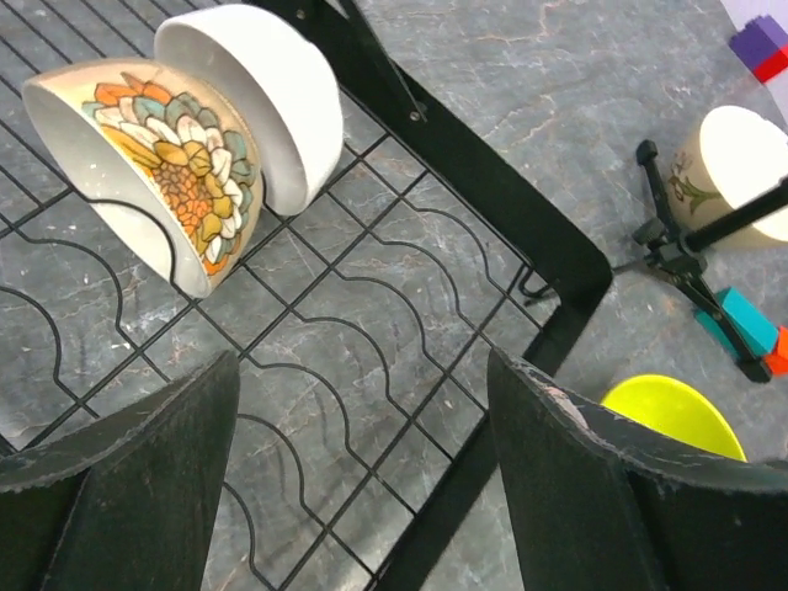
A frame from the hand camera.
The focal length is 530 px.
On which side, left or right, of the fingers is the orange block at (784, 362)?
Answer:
right
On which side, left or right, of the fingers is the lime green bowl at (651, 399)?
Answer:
right
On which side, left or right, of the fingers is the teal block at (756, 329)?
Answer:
right
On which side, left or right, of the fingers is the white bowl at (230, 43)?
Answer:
left
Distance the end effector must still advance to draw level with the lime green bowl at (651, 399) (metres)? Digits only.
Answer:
0.077
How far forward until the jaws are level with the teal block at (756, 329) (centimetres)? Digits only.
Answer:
14.8
